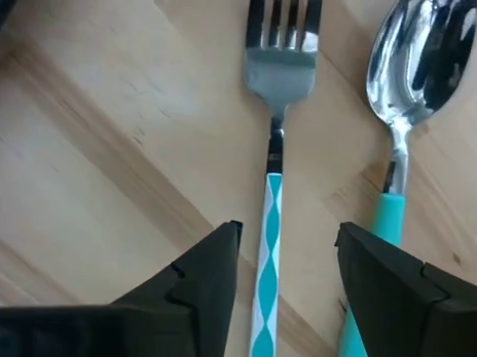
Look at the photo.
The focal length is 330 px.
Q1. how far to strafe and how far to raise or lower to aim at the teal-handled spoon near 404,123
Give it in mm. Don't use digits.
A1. forty-seven millimetres to the right and thirty-one millimetres up

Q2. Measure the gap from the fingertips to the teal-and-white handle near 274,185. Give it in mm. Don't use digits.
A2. thirty-six millimetres

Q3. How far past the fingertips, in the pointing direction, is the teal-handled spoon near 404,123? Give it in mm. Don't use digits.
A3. forty millimetres

